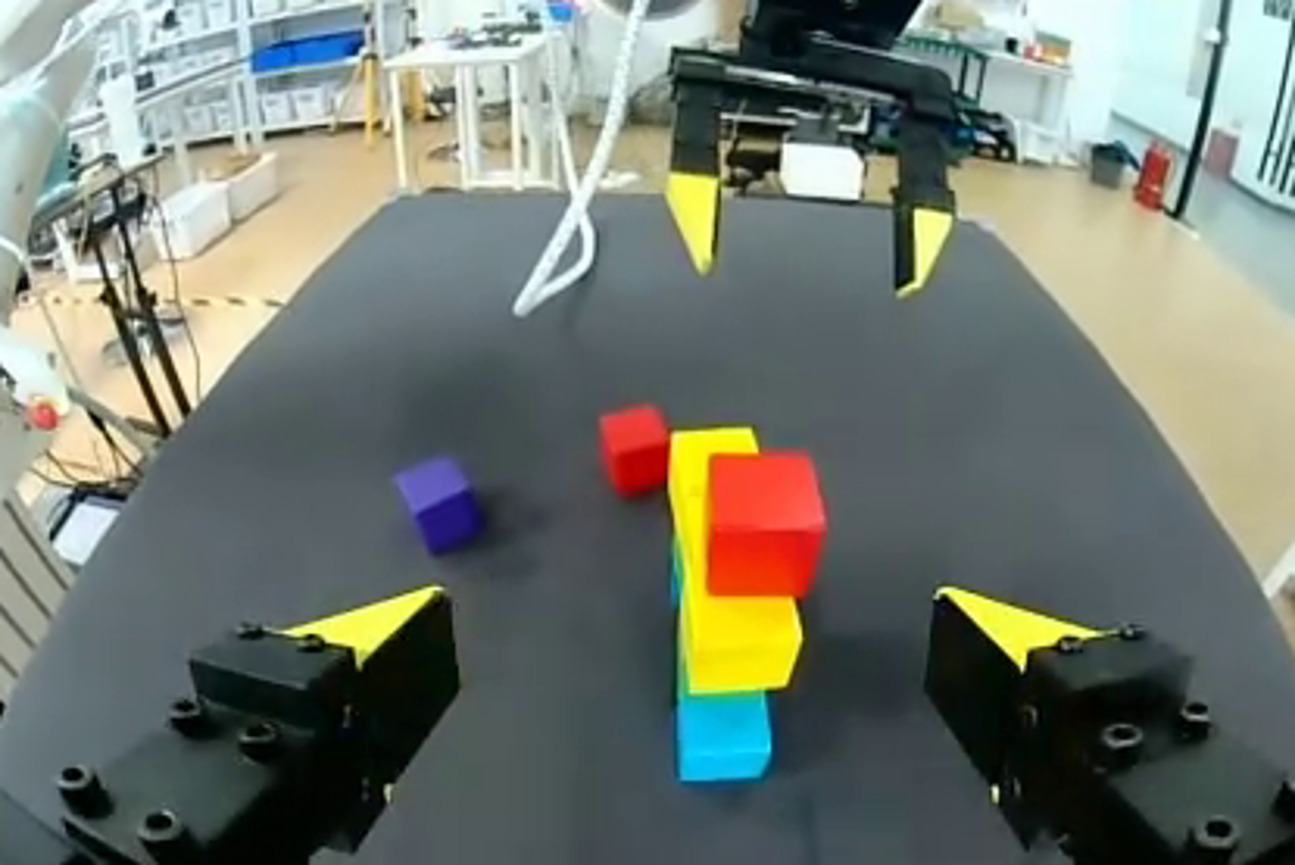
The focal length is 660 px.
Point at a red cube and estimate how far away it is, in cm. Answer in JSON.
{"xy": [769, 523], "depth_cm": 16.8}
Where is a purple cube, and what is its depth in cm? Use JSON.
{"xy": [441, 501], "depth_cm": 27.8}
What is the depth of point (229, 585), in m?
0.247
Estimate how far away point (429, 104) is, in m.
3.569
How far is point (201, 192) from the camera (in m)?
2.234
